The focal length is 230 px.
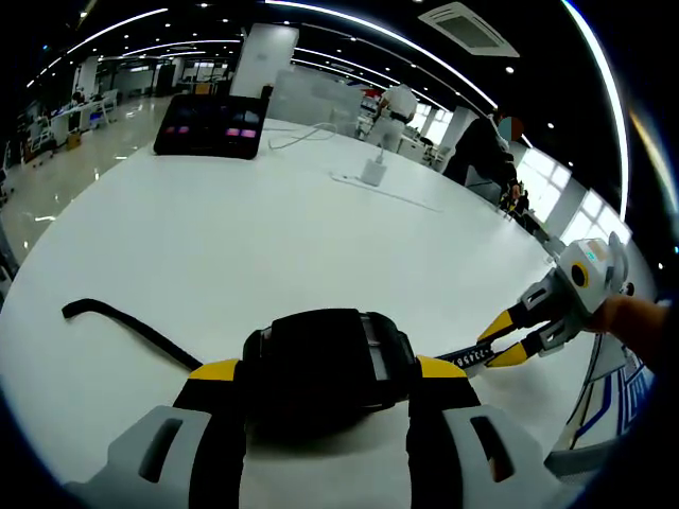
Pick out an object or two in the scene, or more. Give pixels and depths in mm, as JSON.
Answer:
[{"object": "case", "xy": [324, 367], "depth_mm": 76}, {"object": "black strap", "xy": [151, 335], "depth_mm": 105}]

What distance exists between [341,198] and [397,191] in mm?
215

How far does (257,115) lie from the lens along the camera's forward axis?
379mm

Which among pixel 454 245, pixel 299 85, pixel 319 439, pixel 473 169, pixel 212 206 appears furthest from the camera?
pixel 473 169

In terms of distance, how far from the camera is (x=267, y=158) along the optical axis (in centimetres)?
42.6

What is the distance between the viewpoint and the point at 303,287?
20.7cm

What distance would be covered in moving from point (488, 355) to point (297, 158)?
515 mm

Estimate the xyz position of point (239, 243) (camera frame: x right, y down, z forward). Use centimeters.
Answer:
(-9.9, -1.6, 22.1)

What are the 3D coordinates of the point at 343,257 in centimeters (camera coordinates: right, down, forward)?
(1.1, -0.1, 26.1)

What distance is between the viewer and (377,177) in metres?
0.466

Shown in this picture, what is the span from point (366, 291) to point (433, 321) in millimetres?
86

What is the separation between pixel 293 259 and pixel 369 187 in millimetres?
311

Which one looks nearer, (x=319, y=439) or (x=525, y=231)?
(x=319, y=439)

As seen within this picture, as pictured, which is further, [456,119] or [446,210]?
[456,119]

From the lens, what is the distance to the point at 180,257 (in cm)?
18.0

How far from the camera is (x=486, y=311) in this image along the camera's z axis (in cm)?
27.7

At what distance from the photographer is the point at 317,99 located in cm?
87.1

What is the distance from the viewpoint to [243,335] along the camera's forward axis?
15.2 cm
